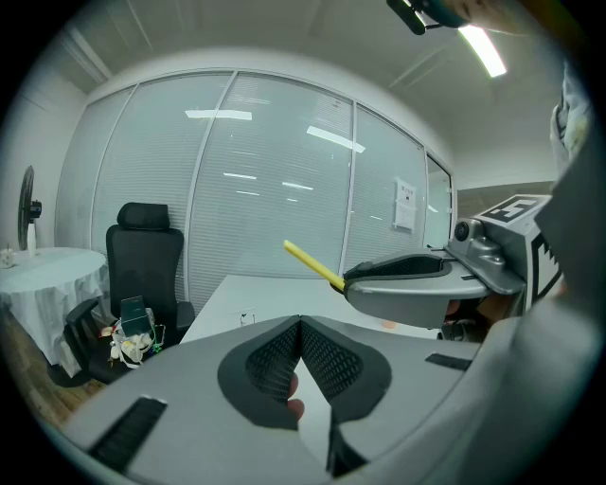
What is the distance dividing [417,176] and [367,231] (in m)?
0.993

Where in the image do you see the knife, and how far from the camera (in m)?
(314, 264), 0.118 m

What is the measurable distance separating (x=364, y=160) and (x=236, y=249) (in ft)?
3.979

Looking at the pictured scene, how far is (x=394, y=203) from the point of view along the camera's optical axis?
1.189 m

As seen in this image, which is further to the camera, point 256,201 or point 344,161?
point 344,161

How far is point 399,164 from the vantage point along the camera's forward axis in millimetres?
1178

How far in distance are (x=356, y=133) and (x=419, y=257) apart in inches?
53.64

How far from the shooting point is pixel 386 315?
88mm

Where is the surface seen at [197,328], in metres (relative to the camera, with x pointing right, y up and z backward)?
(-0.322, -0.261, -0.336)

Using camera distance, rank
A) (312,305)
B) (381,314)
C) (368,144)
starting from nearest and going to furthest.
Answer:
(381,314) → (312,305) → (368,144)

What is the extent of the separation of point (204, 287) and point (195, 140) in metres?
1.024

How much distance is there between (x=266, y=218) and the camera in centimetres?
90.6

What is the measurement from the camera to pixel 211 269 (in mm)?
845

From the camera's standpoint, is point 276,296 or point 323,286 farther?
point 323,286

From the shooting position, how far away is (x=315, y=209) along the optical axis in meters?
0.985

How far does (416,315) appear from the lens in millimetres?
74

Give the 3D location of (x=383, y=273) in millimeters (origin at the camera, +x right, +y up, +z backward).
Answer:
(73, -29, -121)

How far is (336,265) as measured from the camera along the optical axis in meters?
1.070
